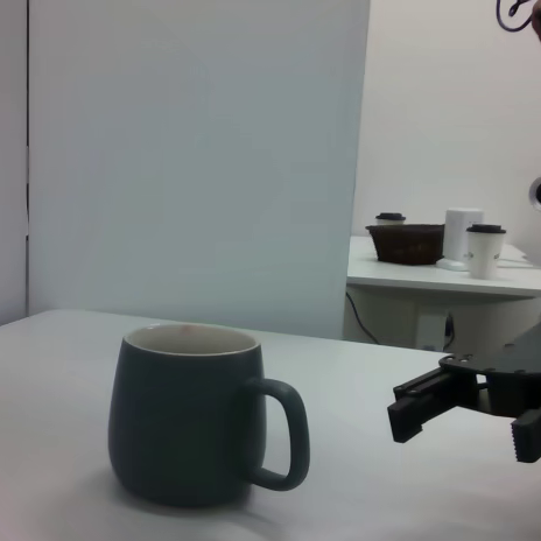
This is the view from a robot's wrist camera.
**Question:** how wide the cup at pixel (x=188, y=422) is, in cm? Roughly is fine.
**Answer:** around 11 cm

**Question:** Range to the cup at pixel (x=188, y=422), in cm? Roughly is fine.
**Answer:** around 39 cm

